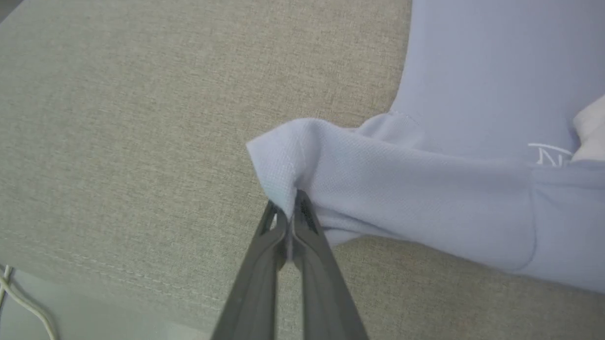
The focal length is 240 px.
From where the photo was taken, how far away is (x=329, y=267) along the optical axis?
66mm

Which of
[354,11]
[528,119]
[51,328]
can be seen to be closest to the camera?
[51,328]

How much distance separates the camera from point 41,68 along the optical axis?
160 millimetres

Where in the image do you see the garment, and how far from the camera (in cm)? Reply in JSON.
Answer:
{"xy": [426, 188], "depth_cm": 12.5}

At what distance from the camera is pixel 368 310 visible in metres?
0.13

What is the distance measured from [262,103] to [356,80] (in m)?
0.06

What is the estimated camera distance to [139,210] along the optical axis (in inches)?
5.41

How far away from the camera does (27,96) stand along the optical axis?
153 mm

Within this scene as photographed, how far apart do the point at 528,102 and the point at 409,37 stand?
0.296ft

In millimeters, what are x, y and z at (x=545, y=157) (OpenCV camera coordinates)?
(152, -8, 147)

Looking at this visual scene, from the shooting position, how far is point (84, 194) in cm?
13.8

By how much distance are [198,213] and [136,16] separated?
0.16m

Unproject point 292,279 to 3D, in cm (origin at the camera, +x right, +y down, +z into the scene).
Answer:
(-0.6, 5.9, 13.2)

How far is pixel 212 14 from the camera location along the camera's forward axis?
0.17 meters

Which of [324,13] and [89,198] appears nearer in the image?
[89,198]

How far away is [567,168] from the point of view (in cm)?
14.3

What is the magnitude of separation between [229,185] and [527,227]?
6.69 inches

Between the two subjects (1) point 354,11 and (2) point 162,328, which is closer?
(2) point 162,328
